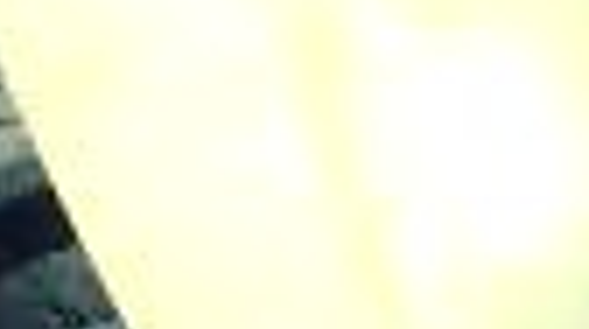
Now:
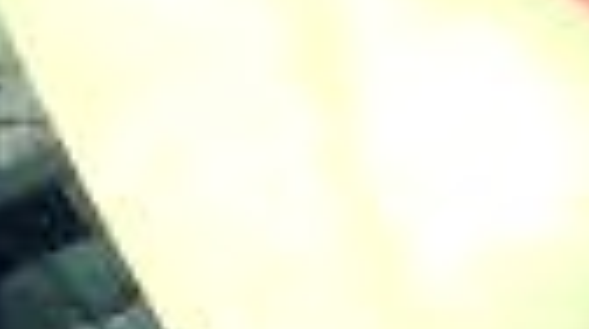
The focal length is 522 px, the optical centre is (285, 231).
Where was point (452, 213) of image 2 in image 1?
[427, 236]
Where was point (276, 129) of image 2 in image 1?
[242, 140]
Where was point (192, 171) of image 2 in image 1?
[159, 182]
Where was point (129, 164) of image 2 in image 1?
[98, 172]
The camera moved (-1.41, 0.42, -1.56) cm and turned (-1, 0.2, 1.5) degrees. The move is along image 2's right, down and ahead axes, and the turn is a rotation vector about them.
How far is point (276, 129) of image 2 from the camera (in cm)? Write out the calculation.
In image 1: (242, 140)
Lens distortion: small
Without the rotation = (242, 140) rotated by (1, -0.2, -1.5) degrees = (238, 132)
Parallax in x = 238 - 276 = -38 px
Pixels from centre = 238 - 285 = -47 px
Depth = (focal length * move right - pixels from centre * move ahead) / parallax = (522 * (-1.41) - (-47) * (-1.56)) / (-38) = (-736.02 - 73.32) / (-38) = -809.34 / (-38) = 21.3 cm
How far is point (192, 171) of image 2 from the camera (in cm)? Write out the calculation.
In image 1: (159, 182)
Lens distortion: small
Without the rotation = (159, 182) rotated by (1, -0.2, -1.5) degrees = (155, 176)
Parallax in x = 155 - 192 = -37 px
Pixels from centre = 155 - 285 = -130 px
Depth = (focal length * move right - pixels from centre * move ahead) / parallax = (522 * (-1.41) - (-130) * (-1.56)) / (-37) = (-736.02 - 202.8) / (-37) = -938.82 / (-37) = 25.4 cm
